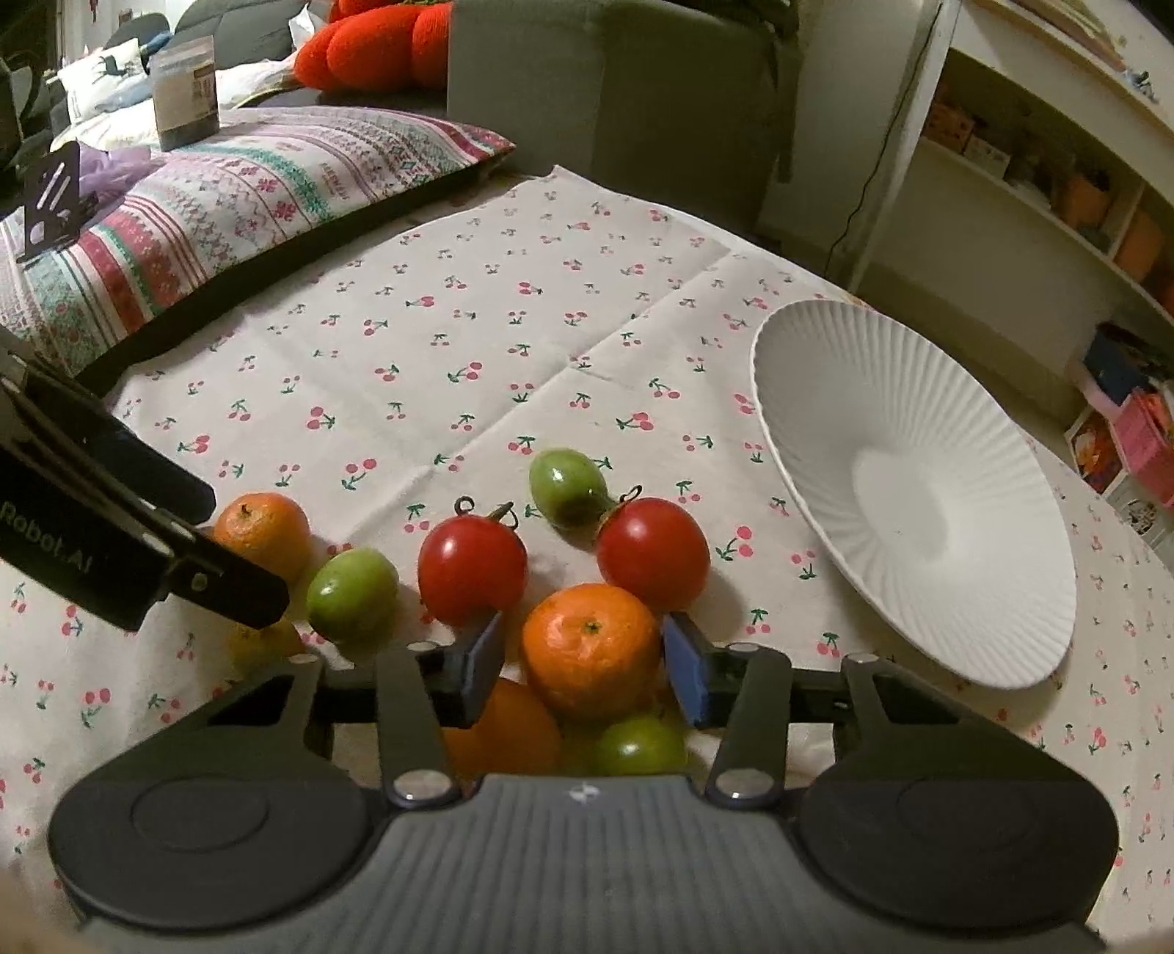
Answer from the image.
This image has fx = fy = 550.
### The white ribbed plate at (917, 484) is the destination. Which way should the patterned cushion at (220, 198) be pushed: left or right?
right

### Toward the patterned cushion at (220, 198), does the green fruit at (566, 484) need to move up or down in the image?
up

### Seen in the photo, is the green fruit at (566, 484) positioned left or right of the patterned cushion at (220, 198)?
right

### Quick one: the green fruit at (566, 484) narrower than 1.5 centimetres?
No

